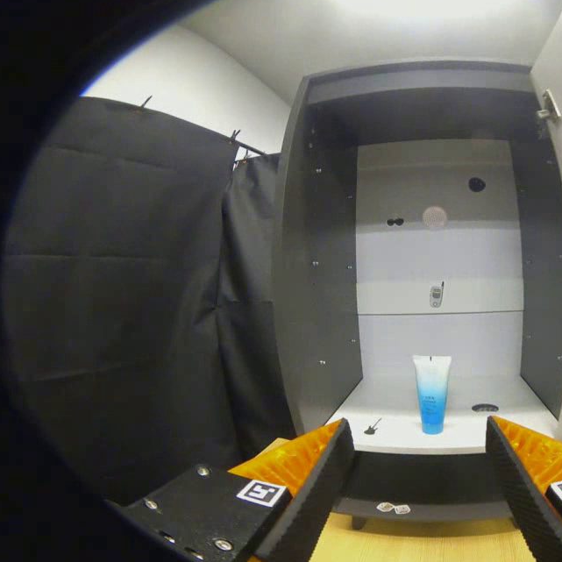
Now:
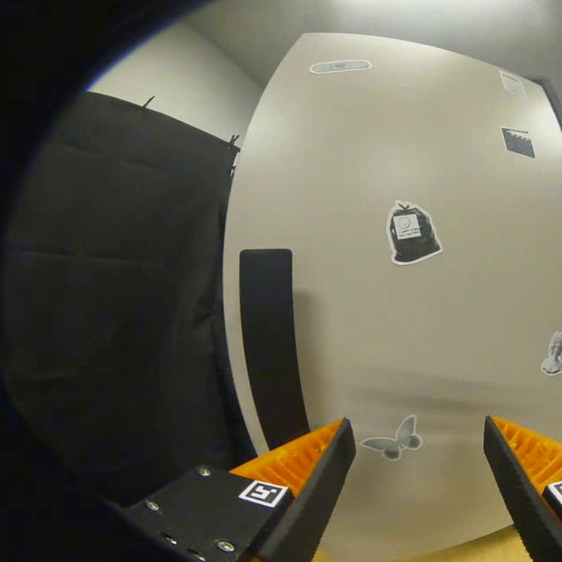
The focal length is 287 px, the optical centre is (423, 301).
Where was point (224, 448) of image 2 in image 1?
[230, 442]
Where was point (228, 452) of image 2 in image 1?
[235, 446]
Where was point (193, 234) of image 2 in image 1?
[196, 230]
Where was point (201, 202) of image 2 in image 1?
[203, 198]
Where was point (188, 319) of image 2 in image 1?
[193, 315]
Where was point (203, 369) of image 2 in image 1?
[209, 364]
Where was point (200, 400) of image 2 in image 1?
[206, 395]
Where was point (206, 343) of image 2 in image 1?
[211, 338]
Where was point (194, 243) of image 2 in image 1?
[197, 238]
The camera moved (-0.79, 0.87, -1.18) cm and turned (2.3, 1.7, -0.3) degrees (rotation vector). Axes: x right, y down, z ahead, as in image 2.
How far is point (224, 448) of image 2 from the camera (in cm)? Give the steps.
In image 1: (230, 442)
Lens distortion: too large to triangulate
Estimated depth: about 69.6 cm
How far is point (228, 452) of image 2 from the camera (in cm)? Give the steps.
In image 1: (235, 446)
Lens distortion: too large to triangulate
Estimated depth: about 70.2 cm
